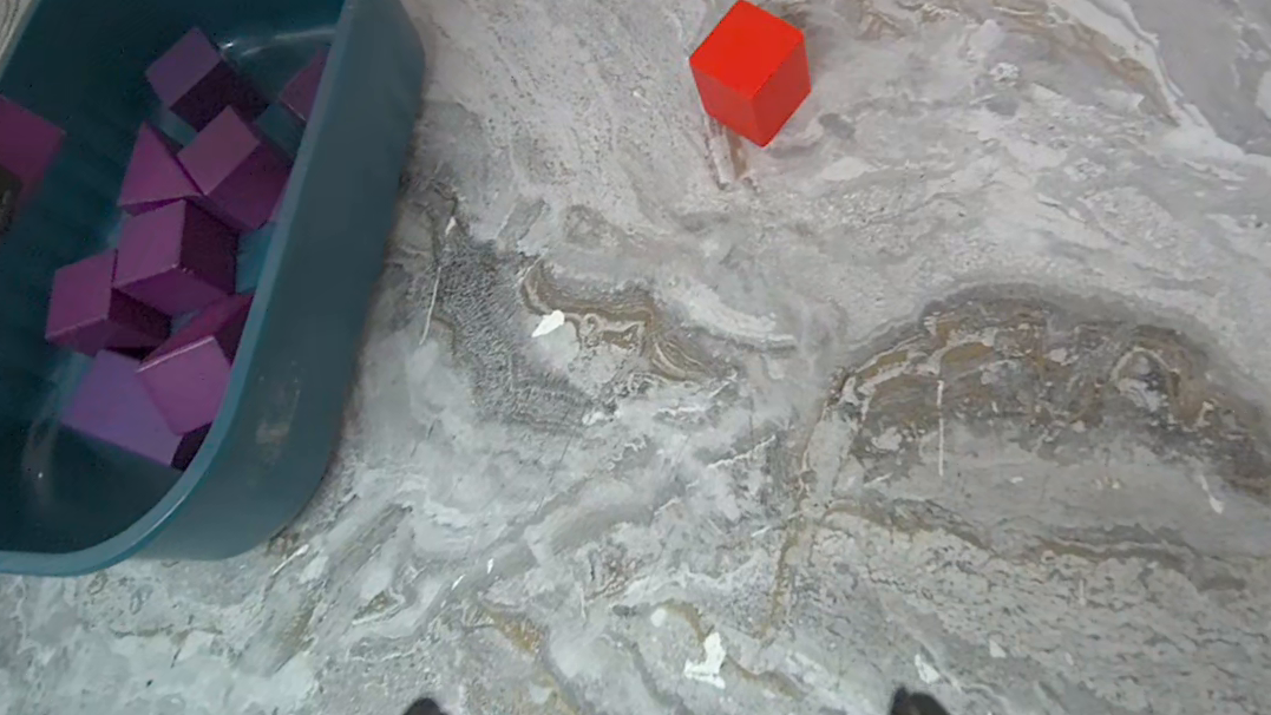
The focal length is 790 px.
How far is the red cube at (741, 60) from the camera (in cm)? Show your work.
True size ~ 3.9 cm
Opposite edges: (709, 35), (797, 106)
Size in pixels = sqrt((797 - 709)**2 + (106 - 35)**2) = 113 px
Distance from the camera = focal length * true size / size in pixels = 790 * 3.9 / 113 = 27.3 cm
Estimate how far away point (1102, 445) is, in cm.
22.8
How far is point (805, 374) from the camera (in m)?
0.257
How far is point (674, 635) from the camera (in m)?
0.237
